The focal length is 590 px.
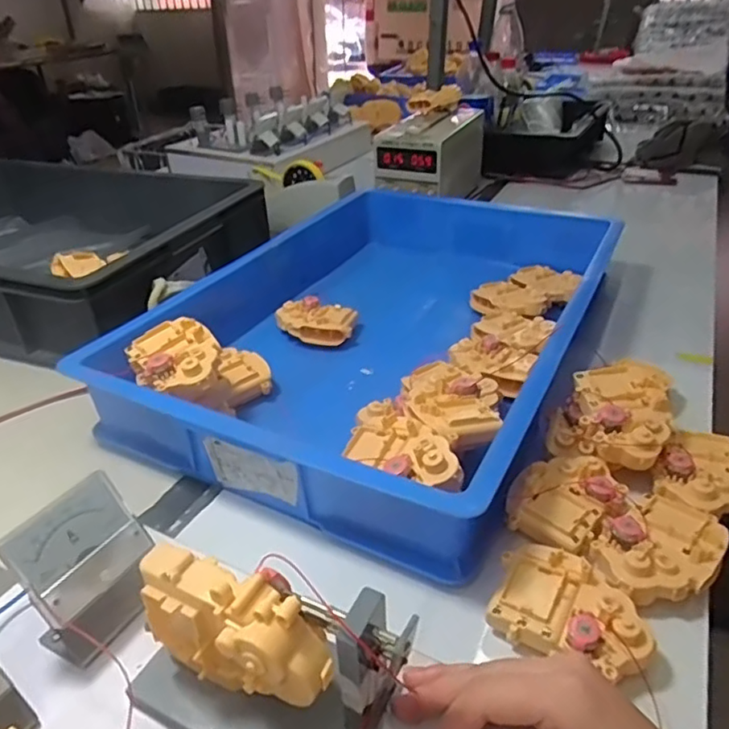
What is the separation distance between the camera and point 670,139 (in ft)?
3.958

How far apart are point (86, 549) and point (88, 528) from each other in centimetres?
1.1

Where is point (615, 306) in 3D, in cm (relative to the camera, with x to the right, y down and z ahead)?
(32.0, -7.4, 75.1)

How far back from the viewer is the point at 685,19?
222.7 cm

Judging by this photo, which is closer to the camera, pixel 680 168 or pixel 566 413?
pixel 566 413

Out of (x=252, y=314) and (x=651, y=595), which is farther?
(x=252, y=314)

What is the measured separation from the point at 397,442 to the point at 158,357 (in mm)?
224

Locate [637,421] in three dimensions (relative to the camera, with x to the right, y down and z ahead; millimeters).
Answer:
(228, 47, 493)

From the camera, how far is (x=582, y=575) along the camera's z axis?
40.0 centimetres

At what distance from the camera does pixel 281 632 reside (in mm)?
250

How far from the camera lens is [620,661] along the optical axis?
0.353 m

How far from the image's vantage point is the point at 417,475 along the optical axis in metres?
0.434

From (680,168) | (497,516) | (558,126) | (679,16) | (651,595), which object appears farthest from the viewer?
(679,16)

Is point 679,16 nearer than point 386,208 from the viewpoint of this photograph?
No

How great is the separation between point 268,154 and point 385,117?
0.522 meters

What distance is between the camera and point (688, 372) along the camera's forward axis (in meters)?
0.659

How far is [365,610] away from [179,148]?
1.270 m

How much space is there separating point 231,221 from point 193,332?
0.339 m

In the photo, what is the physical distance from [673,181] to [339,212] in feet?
2.356

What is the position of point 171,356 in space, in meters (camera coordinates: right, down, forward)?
(-0.170, -0.007, 0.519)

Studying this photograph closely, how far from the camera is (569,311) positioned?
0.585 meters

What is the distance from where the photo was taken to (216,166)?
124.9 centimetres

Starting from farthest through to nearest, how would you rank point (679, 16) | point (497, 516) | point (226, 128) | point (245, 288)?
1. point (679, 16)
2. point (226, 128)
3. point (245, 288)
4. point (497, 516)
